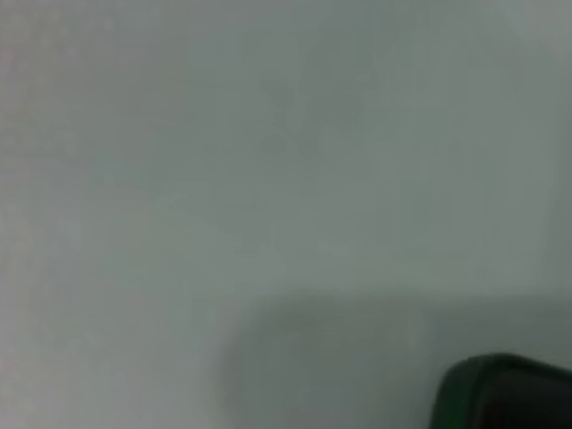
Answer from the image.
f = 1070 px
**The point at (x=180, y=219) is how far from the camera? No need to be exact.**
0.21 meters

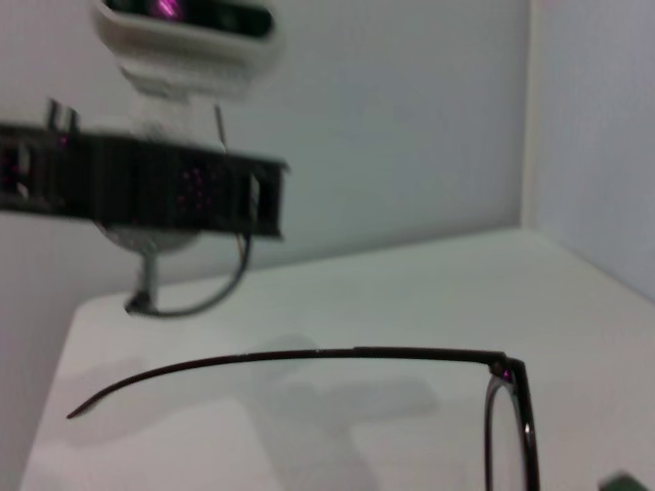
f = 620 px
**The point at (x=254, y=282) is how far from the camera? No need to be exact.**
0.73 meters

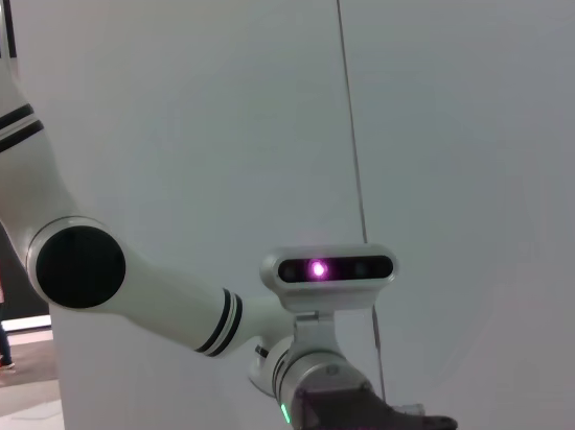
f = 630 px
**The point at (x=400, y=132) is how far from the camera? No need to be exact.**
0.77 meters

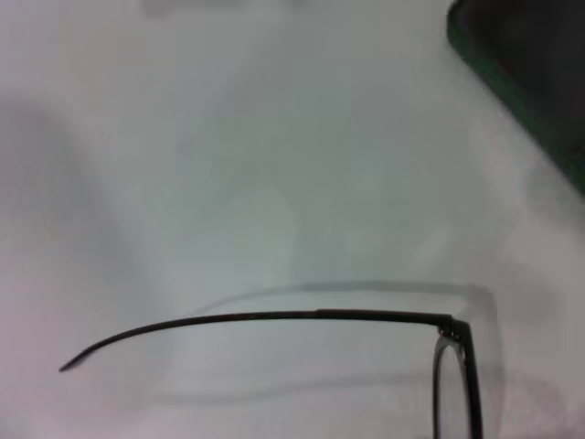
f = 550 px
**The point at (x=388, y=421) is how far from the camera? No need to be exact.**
0.22 meters

